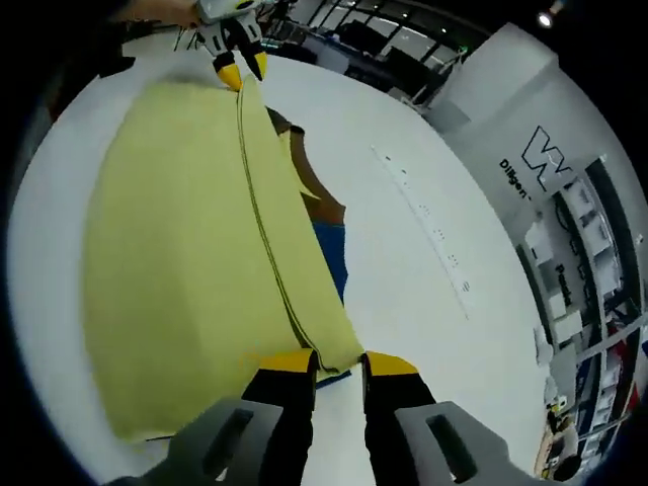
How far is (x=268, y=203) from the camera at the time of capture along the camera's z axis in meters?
0.152

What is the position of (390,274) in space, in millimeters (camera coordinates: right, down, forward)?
(50, 20, 192)

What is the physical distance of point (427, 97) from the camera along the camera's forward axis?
171.7cm

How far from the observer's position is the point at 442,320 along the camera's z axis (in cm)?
20.1

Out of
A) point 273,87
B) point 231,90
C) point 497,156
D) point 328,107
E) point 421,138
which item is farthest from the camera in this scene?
point 497,156

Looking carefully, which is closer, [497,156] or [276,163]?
[276,163]

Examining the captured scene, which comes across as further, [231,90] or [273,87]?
[273,87]

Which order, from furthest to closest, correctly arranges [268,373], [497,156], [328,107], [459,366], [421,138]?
[497,156] → [421,138] → [328,107] → [459,366] → [268,373]

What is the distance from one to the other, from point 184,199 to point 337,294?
4.94 inches

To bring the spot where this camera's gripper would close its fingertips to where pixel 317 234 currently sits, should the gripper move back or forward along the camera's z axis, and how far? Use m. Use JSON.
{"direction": "forward", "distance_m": 0.037}

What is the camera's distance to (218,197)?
0.134 meters

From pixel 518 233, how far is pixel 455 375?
1743 millimetres

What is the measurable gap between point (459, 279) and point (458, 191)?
0.971 feet

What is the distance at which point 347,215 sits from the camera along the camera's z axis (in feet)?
0.656

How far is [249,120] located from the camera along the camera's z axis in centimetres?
18.4

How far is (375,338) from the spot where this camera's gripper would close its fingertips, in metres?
0.033

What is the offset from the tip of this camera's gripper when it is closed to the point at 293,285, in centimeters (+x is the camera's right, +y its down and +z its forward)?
(-3.7, -3.6, 0.1)

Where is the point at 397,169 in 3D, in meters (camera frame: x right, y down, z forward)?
(0.097, -0.132, 0.309)

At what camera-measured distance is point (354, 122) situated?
0.332 m

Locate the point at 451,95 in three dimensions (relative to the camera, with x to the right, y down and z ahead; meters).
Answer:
(1.193, -1.636, 1.520)

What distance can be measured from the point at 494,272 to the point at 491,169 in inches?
84.86

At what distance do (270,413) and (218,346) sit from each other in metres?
0.056

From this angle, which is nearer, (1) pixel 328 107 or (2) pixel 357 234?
(2) pixel 357 234

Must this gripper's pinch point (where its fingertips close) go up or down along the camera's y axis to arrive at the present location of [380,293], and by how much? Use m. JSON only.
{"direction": "up", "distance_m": 0.022}

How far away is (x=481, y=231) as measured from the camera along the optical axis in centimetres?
41.1

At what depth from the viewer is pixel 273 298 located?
0.120 m

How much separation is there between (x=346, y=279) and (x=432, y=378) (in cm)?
12.6
